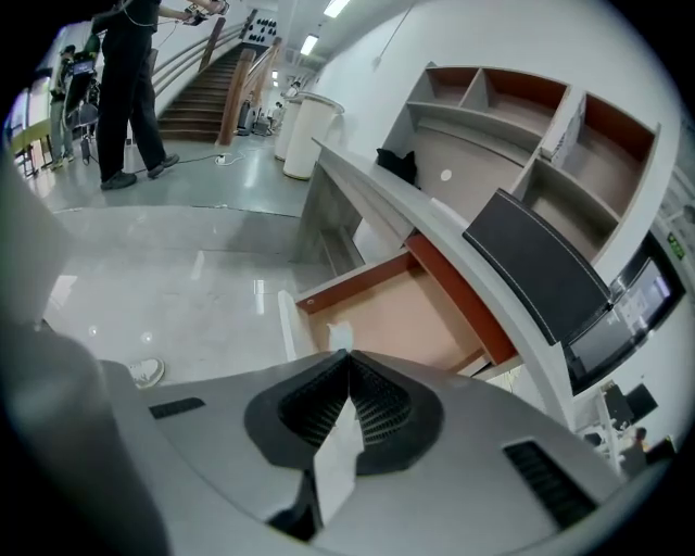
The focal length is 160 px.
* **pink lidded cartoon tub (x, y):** not in frame
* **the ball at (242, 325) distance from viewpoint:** not in frame
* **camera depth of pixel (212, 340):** 50 centimeters
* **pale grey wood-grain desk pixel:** (369, 178)
